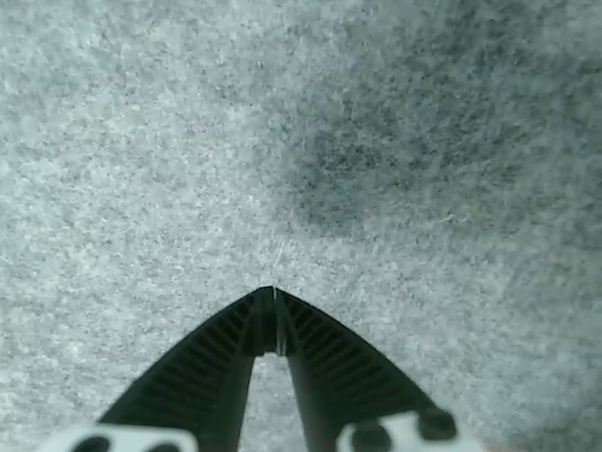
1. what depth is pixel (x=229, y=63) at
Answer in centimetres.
12.9
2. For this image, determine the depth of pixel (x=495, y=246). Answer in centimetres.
15.3
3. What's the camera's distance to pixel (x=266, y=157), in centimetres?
14.0
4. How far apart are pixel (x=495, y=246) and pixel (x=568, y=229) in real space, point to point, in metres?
0.026
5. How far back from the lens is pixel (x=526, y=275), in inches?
6.2
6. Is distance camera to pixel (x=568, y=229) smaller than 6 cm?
no
